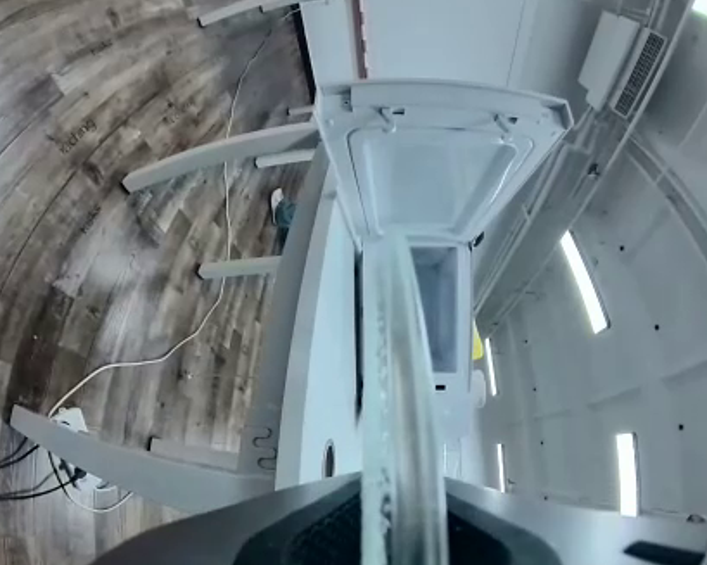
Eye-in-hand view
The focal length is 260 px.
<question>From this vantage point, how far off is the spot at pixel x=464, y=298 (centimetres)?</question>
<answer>52.3</answer>
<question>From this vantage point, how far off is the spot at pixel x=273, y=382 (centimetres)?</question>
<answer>25.4</answer>
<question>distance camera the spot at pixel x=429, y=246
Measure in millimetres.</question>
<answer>550</answer>
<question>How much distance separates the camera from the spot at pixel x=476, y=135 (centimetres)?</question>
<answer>23.7</answer>
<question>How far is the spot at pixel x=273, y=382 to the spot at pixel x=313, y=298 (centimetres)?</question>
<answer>9.9</answer>
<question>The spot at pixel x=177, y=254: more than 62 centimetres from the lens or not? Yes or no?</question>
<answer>Yes</answer>
